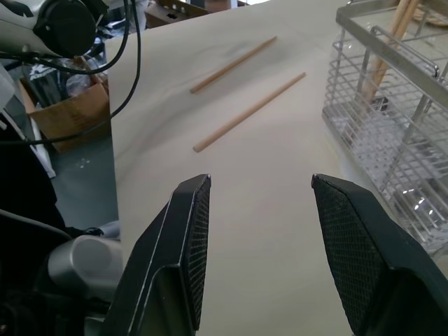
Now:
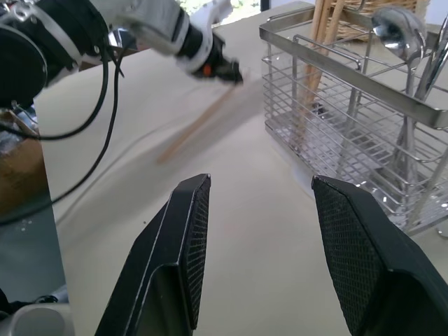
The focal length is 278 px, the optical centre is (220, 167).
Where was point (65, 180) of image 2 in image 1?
[126, 135]
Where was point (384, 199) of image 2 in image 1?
[430, 212]
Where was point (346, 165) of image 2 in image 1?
[397, 169]
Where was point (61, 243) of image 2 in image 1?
[118, 191]
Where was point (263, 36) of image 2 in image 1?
[339, 20]
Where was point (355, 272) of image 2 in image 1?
on the gripper
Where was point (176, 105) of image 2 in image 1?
[236, 76]
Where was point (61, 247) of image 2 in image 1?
[117, 194]
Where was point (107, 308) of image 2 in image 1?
on the gripper
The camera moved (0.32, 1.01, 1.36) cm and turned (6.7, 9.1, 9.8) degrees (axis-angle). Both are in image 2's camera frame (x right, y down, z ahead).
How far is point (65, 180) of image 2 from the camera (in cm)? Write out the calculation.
In image 1: (126, 135)
Lens distortion: small
Without the rotation = (126, 135) rotated by (-6.7, -9.1, -9.8) degrees = (73, 188)
Disparity in x = 73 - 65 = 8 px, too small to triangulate
Depth by eye ≈ 35.8 cm
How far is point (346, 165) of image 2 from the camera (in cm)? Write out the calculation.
In image 1: (397, 169)
Lens distortion: small
Without the rotation = (397, 169) rotated by (-6.7, -9.1, -9.8) degrees = (341, 176)
Disparity in y = 176 - 165 = 11 px
Pixels from centre = 176 - 167 = 9 px
Depth = (focal length * move down - pixels from centre * move ahead) / disparity = (278 * 1.01 - 9 * 1.36) / 11 = (280.78 - 12.24) / 11 = 268.54 / 11 = 24.4 cm
